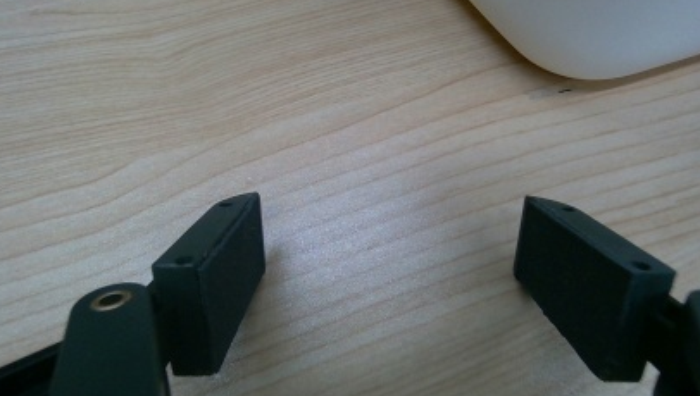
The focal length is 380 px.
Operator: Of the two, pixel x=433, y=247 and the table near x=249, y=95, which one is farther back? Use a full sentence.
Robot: From the camera's viewpoint, the farther of pixel x=433, y=247 and the table near x=249, y=95 is the table near x=249, y=95.
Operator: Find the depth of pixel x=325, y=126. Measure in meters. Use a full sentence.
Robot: The distance from the camera to pixel x=325, y=126 is 0.132 m.
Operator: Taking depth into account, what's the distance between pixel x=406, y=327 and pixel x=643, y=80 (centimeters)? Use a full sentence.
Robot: As the crow flies, pixel x=406, y=327 to pixel x=643, y=80 is 13.2 cm.
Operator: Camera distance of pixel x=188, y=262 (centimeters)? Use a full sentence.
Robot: The range from the camera to pixel x=188, y=262 is 6.4 cm.
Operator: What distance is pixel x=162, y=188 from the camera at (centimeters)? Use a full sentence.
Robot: The camera sees pixel x=162, y=188 at a depth of 12.2 cm.
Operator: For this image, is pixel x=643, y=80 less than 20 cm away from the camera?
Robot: Yes.
